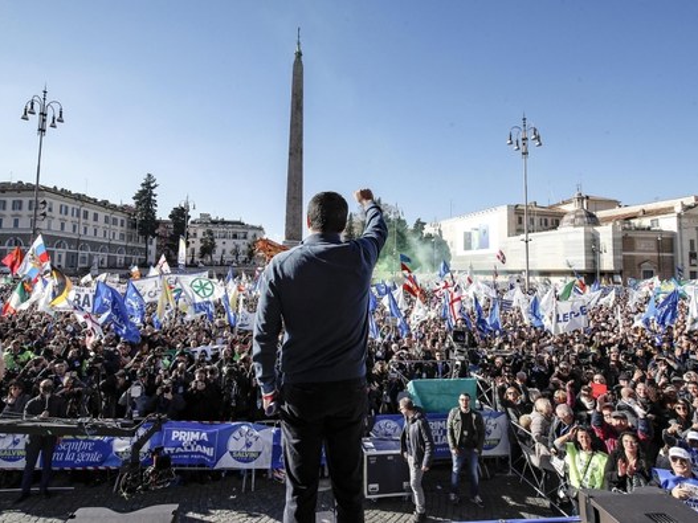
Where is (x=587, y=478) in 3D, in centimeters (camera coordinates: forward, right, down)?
(595, 292, 267)

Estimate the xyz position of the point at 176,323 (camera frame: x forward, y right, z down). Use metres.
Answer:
(20.25, -7.53, 2.72)

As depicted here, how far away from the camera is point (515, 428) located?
340 inches

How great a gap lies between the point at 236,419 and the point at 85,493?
284 centimetres

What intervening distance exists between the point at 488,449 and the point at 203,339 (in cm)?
969

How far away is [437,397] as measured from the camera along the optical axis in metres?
9.04

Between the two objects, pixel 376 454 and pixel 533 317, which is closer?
pixel 376 454

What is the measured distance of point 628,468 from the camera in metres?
5.77

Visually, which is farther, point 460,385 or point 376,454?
point 460,385

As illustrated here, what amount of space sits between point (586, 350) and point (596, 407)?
7549 millimetres

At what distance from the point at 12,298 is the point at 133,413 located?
927 centimetres

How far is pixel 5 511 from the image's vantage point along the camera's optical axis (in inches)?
258

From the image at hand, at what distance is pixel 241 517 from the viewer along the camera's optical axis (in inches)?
261

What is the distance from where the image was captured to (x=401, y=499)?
24.1 feet

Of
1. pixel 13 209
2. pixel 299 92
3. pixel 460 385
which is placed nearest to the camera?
pixel 460 385

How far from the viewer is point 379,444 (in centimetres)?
749

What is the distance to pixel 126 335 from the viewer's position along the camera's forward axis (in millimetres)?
13144

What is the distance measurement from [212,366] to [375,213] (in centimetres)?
865

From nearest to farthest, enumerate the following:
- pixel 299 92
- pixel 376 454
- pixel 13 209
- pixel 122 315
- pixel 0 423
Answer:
pixel 0 423 < pixel 376 454 < pixel 122 315 < pixel 299 92 < pixel 13 209

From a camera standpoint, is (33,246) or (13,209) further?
(13,209)

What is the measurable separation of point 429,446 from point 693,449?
126 inches

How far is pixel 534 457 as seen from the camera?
7.44 metres

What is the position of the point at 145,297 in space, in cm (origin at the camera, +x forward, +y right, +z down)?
(1867, -824, 145)
